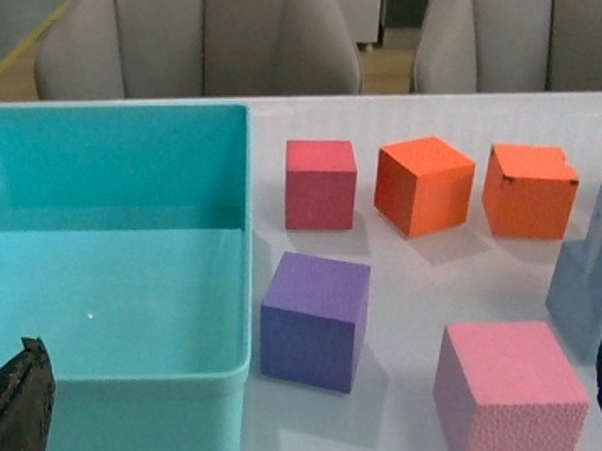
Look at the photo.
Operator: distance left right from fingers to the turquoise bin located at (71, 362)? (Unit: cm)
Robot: 12.6 centimeters left
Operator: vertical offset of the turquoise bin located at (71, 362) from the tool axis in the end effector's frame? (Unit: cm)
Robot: 25.2 centimeters down
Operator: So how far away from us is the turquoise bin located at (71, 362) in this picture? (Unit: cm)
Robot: 44.8 centimeters
